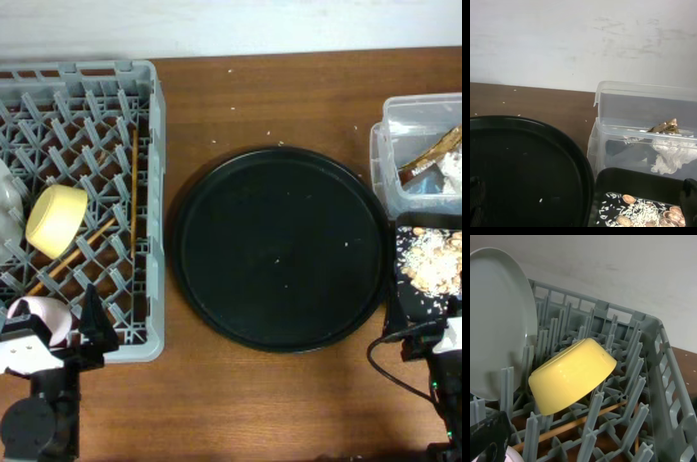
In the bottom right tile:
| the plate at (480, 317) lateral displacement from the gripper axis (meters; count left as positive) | 0.159 |
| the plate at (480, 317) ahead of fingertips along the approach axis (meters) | 0.169 |
